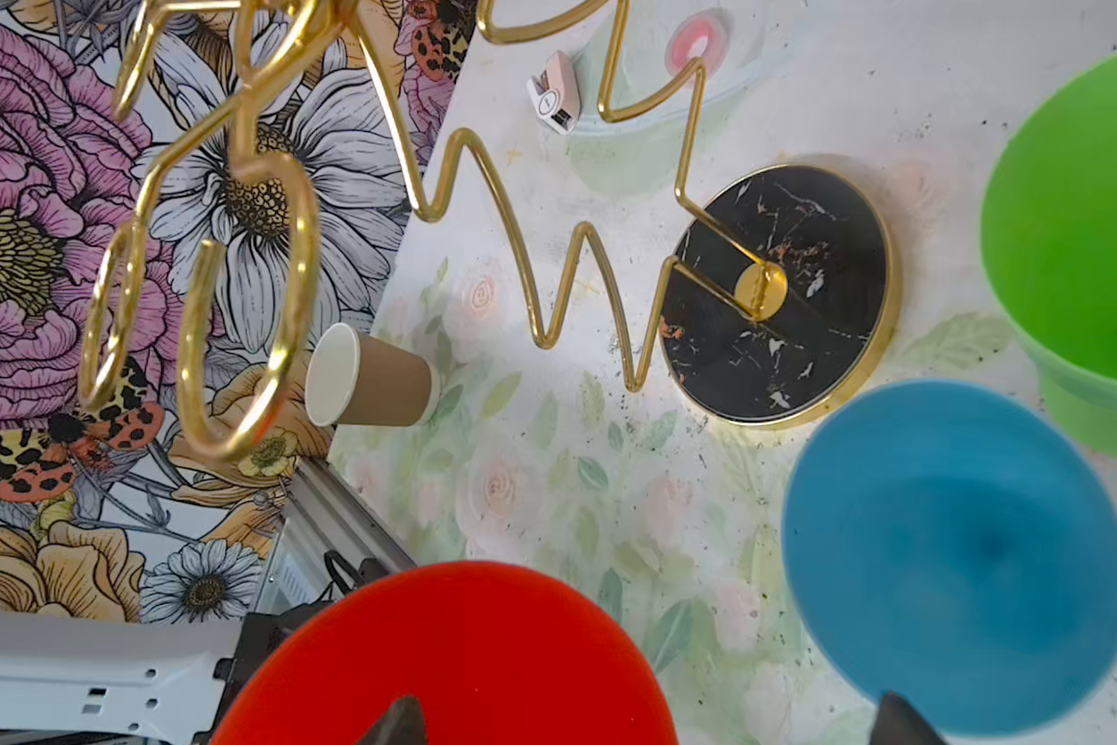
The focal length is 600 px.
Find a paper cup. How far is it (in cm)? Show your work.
Position in the image: (370, 383)
Endpoints: (371, 424), (372, 337)
Size in pixels = √((372 - 371)² + (424 - 337)²) = 87 px
Physical size ≈ 7.3 cm
Distance = focal length × physical size / size in pixels = 600 × 7.3 / 87 = 50.3 cm
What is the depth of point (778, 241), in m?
0.366
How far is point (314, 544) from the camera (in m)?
0.666
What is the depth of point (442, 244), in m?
0.631
